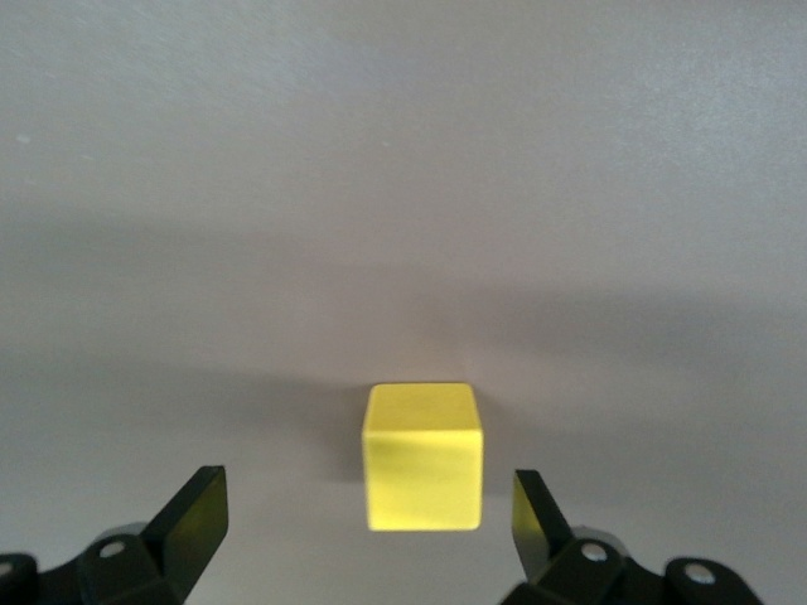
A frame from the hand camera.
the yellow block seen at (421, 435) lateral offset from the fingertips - right 1.8 centimeters
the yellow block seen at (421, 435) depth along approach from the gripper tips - 4.7 centimeters
